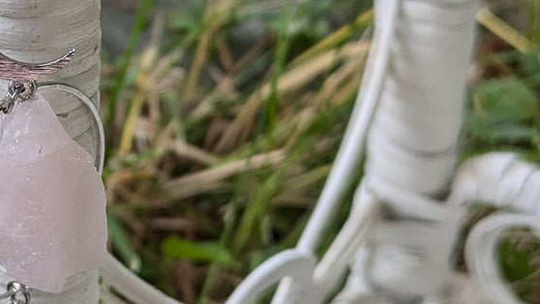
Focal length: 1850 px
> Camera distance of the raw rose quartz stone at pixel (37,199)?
12.7 inches.
